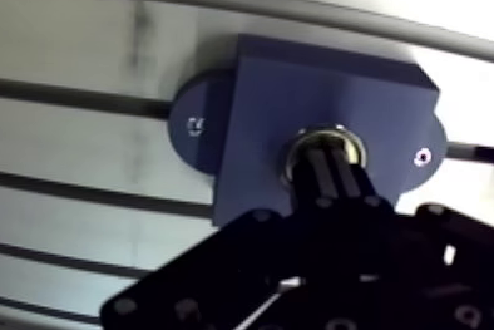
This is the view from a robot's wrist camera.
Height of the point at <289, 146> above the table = 27 mm.
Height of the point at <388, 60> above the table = 0 mm.
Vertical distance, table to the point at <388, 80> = 22 mm.
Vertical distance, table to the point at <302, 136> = 26 mm.
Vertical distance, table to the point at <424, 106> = 24 mm.
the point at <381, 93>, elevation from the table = 24 mm.
